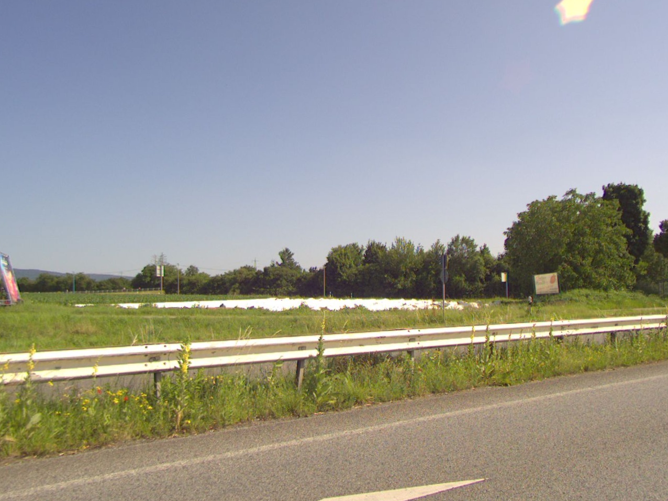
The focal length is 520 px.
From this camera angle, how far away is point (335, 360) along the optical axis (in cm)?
757

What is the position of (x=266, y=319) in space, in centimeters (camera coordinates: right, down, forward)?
(-267, 258, 1996)

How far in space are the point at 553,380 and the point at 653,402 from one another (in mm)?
1368

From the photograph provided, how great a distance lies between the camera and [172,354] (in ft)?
19.3

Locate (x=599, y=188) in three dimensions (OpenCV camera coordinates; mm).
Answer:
(29728, -6603, 59944)

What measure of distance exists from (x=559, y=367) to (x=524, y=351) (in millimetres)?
791

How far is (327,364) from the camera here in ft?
24.1

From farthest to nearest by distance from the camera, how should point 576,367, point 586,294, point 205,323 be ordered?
point 586,294 > point 205,323 > point 576,367

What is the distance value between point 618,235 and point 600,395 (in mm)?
46473

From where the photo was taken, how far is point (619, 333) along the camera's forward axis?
12126 mm

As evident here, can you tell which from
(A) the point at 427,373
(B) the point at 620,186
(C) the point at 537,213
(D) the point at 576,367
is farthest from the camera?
(B) the point at 620,186

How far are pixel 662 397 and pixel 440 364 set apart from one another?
2.83 metres

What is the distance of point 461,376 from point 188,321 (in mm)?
13479

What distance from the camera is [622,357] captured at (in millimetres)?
9728

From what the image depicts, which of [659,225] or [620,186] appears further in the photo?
[659,225]

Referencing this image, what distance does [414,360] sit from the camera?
7741 mm

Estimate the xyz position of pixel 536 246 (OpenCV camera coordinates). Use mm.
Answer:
(18752, -328, 49012)

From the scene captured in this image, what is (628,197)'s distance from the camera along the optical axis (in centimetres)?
5721

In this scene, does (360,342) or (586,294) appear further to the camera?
(586,294)

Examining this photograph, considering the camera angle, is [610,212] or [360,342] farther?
[610,212]

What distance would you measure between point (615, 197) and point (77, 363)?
6283 centimetres

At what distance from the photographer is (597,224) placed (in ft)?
159

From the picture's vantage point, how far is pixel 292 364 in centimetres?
796
